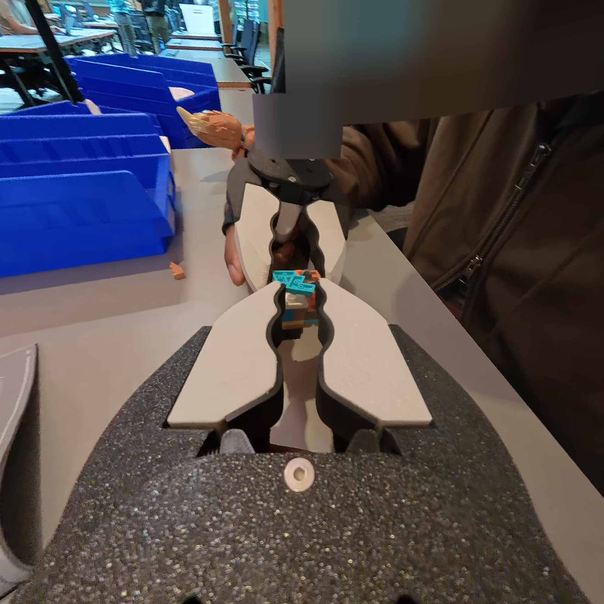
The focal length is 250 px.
How much distance separates the camera from point x=432, y=211?
1. 60.5 cm
2. 31.7 cm
3. 8.7 cm
4. 16.6 cm
2
What's the 3D distance point x=203, y=1 to point x=544, y=176?
1. 957.6 cm
2. 643.5 cm
3. 1424.8 cm
2
Farther one, point x=203, y=1 or point x=504, y=199?
1. point x=504, y=199
2. point x=203, y=1
2
If you stretched a string from point x=295, y=183 straight to point x=533, y=217, how long would it be?
1. 7.2 cm
2. 12.4 cm
3. 21.2 cm
4. 4.2 cm
3
What distance separates point x=544, y=176 from the camera?
1. 21.6 cm
2. 14.9 cm
1
